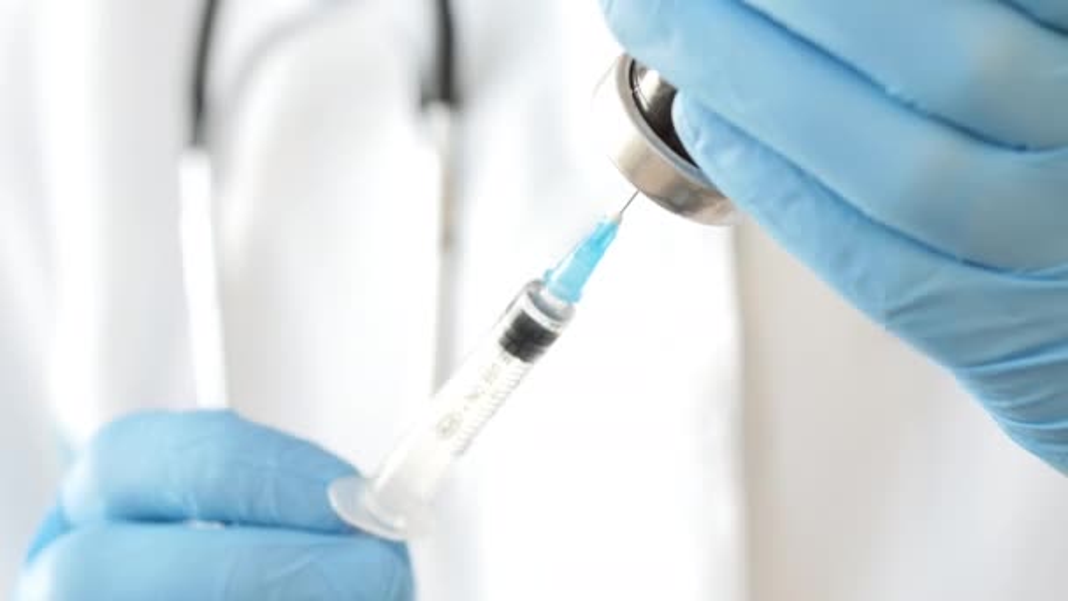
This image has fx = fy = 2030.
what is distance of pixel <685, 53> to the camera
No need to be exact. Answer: 27 cm
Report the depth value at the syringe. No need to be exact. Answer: 31 cm
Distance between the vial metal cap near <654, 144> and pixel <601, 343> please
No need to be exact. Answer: 7 cm
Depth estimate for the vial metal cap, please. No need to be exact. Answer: 28 cm
